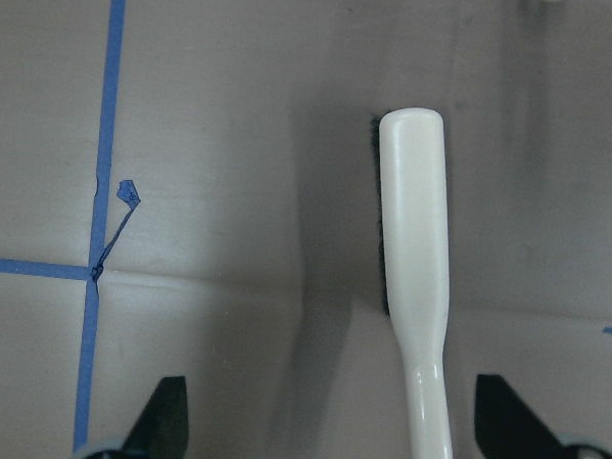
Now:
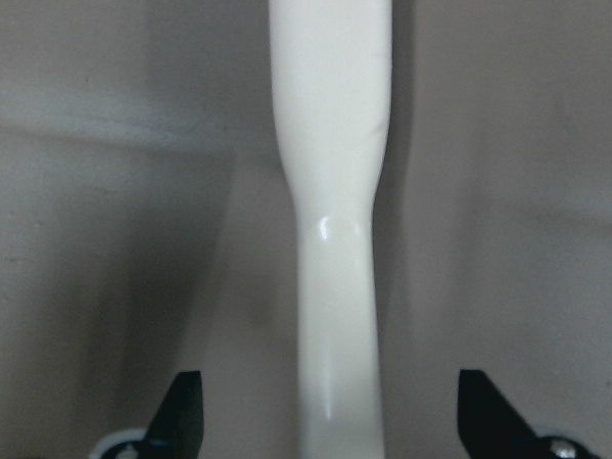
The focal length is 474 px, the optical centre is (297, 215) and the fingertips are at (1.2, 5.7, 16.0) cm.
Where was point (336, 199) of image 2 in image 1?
[425, 355]
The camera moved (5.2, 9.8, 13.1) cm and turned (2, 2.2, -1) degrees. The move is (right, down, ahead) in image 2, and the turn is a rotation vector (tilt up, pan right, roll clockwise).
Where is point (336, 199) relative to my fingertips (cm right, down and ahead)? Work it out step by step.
Match in image 1: (425, 355)
Lens distortion: small
Without the rotation = (425, 355) rotated by (-2, -2.2, 1) degrees = (404, 374)
Shift in y = 374 - 199 = 175 px
Pixels from centre = 374 - 215 = 159 px
Depth = (focal length * move down - pixels from centre * move ahead) / shift = (474 * 9.8 - 159 * 13.1) / 175 = (4645.2 - 2082.9) / 175 = 2562.3 / 175 = 14.6 cm
Right of the camera = (x - centre x) * depth / focal length = (336 - 297) * 14.6 / 474 = 1.2 cm
Down from the camera = (y - centre y) * depth / focal length = (199 - 215) * 14.6 / 474 = -0.5 cm
Offset = (right, down, depth) - fingertips = (1.2, -0.5, 14.6) - (1.2, 5.7, 16.0) = (0.0, -6.2, -1.4) cm
Would the fingertips close on that exact spot? no
